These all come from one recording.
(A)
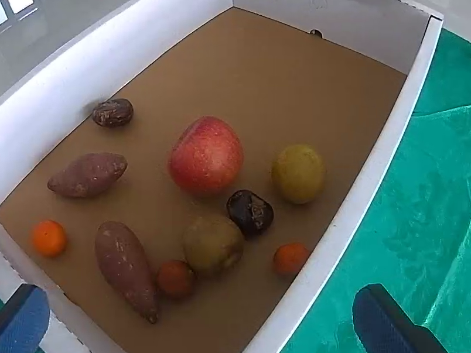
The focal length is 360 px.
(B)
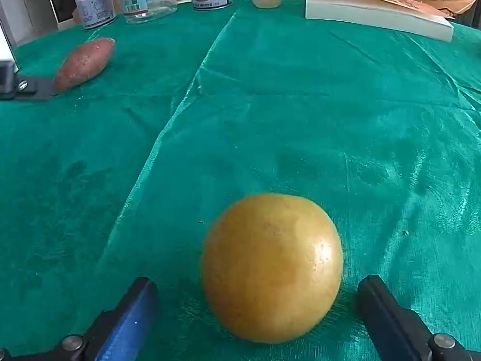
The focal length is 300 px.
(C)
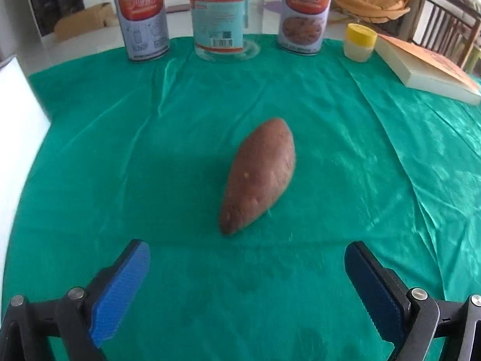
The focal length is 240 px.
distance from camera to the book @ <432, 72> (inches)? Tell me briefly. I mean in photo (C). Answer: In camera coordinates, the book @ <432, 72> has a depth of 10.1 inches.
